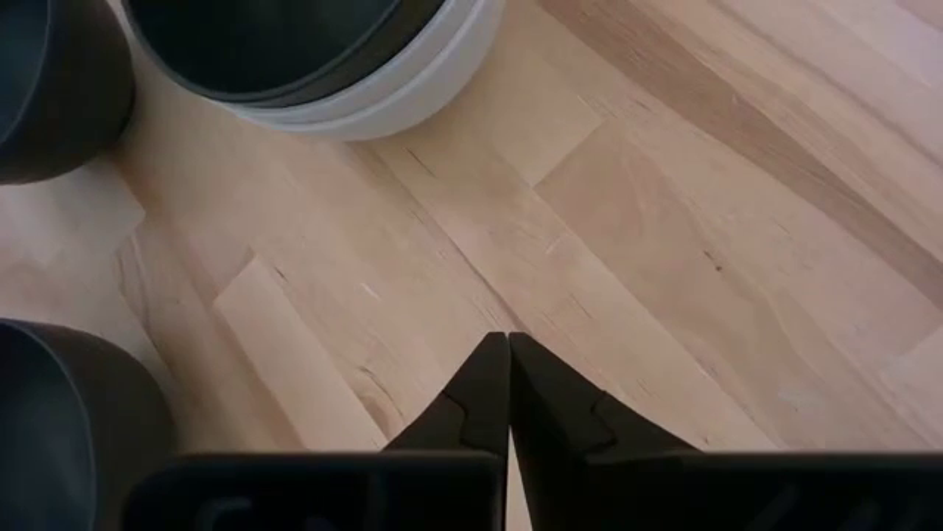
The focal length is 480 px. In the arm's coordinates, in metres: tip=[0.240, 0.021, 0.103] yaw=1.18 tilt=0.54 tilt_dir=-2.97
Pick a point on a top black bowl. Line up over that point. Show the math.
Top black bowl: pixel (257, 52)
Where the gripper would land: (569, 330)
Gap right in the image ≈ -0.138 m
Gap up in the image ≈ 0.131 m
Image right, in the arm's axes = (cos(yaw), sin(yaw)) = (cos(1.18), sin(1.18)) = (0.381, 0.925)
Image up, in the arm's axes = (-sin(yaw), cos(yaw)) = (-0.925, 0.381)
Move = gap right · image right + gap up · image up = -0.138 · (0.381, 0.925) + 0.131 · (-0.925, 0.381) = (-0.174, -0.078) m
Goal = tip + move = (0.240, 0.021) + (-0.174, -0.078) = (0.066, -0.057) m
Distance to move = √((-0.174)² + (-0.078)²) = 0.191 m
Lined up to begin with (within 0.02 m)? 0.191 ≥ 0.02, so no
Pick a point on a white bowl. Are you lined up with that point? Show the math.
White bowl: pixel (417, 101)
Where the gripper would land: (569, 330)
Gap right in the image ≈ -0.053 m
Gap up in the image ≈ 0.094 m
Image right, in the arm's axes = (cos(yaw), sin(yaw)) = (cos(1.18), sin(1.18)) = (0.381, 0.925)
Image up, in the arm's axes = (-sin(yaw), cos(yaw)) = (-0.925, 0.381)
Move = gap right · image right + gap up · image up = -0.053 · (0.381, 0.925) + 0.094 · (-0.925, 0.381) = (-0.107, -0.013) m
Goal = tip + move = (0.240, 0.021) + (-0.107, -0.013) = (0.133, 0.008) m
Distance to move = √((-0.107)² + (-0.013)²) = 0.108 m
Lined up (within 0.02 m)? 0.108 ≥ 0.02, so no
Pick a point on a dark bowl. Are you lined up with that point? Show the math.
Dark bowl: pixel (53, 469)
Where the gripper would land: (569, 330)
Gap right in the image ≈ -0.296 m
Gap up in the image ≈ -0.084 m
Image right, in the arm's axes = (cos(yaw), sin(yaw)) = (cos(1.18), sin(1.18)) = (0.381, 0.925)
Image up, in the arm's axes = (-sin(yaw), cos(yaw)) = (-0.925, 0.381)
Move = gap right · image right + gap up · image up = -0.296 · (0.381, 0.925) + (-0.084) · (-0.925, 0.381) = (-0.035, -0.306) m
Goal = tip + move = (0.240, 0.021) + (-0.035, -0.306) = (0.205, -0.285) m
Distance to move = √((-0.035)² + (-0.306)²) = 0.308 m
Lined up (within 0.02 m)? 0.308 ≥ 0.02, so no
